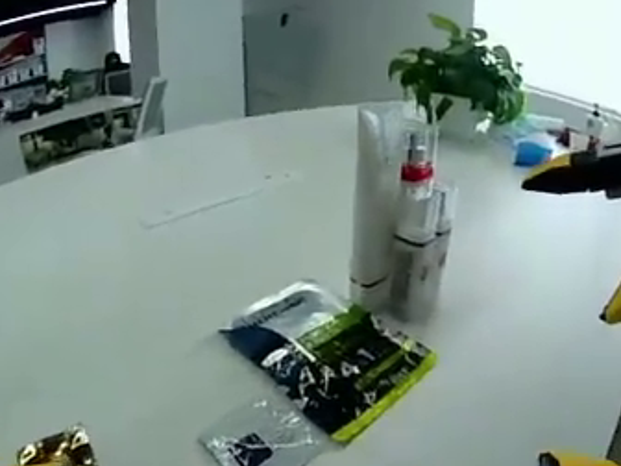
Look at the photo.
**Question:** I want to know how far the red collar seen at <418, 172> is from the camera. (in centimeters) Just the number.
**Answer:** 32.9

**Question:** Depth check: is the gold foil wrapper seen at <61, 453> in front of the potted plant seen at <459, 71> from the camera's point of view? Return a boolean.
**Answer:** true

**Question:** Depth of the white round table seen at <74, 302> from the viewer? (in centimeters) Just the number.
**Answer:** 36.5

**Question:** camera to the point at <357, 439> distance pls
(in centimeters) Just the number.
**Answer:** 23.4

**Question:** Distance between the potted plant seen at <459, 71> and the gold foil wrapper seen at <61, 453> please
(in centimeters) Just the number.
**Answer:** 108.9

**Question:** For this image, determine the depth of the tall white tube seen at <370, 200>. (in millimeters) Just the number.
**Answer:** 303

